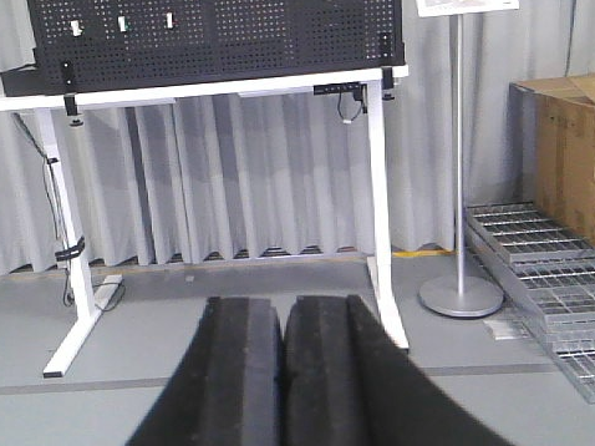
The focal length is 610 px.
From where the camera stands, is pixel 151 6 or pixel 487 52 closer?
pixel 151 6

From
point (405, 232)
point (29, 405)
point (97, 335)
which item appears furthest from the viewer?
point (405, 232)

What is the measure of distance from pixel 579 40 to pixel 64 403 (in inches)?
86.83

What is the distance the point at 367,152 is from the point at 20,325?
4.652ft

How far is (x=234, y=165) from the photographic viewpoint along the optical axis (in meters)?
2.42

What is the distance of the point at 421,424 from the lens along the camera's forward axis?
80 mm

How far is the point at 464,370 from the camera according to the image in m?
1.78

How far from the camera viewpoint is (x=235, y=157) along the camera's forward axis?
2400mm

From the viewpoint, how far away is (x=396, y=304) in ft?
7.10

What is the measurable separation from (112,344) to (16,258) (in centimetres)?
85.3

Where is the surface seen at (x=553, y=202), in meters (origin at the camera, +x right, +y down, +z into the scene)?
(0.893, -0.074, 2.192)

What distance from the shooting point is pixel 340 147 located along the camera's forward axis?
7.903 ft

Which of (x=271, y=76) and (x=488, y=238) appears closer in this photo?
(x=271, y=76)

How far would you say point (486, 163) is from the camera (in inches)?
101.19

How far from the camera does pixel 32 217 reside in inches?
98.92

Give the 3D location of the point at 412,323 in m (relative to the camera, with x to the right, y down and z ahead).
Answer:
(0.371, 0.322, 2.037)

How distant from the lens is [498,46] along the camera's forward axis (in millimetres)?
2380

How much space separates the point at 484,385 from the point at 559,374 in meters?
0.21

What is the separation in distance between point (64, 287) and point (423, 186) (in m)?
1.49

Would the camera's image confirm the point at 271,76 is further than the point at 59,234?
No

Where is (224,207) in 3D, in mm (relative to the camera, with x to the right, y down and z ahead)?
(-291, -63, 2459)

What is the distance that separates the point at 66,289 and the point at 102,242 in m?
0.24

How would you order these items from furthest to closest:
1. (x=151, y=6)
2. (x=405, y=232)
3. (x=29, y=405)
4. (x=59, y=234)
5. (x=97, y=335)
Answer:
(x=405, y=232) → (x=59, y=234) → (x=97, y=335) → (x=29, y=405) → (x=151, y=6)
